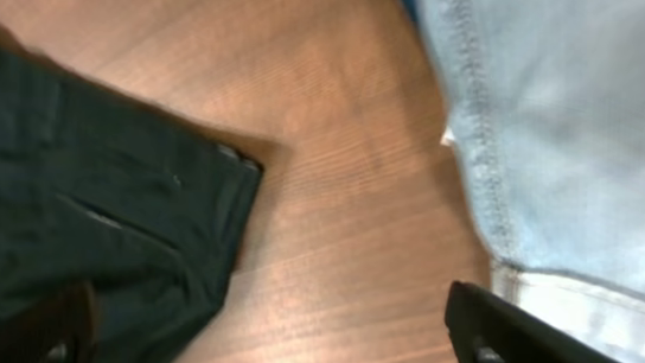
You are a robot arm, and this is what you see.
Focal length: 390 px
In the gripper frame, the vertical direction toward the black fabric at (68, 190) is down.
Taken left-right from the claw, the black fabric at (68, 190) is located 7 inches left.
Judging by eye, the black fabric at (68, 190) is 12 inches from the camera.
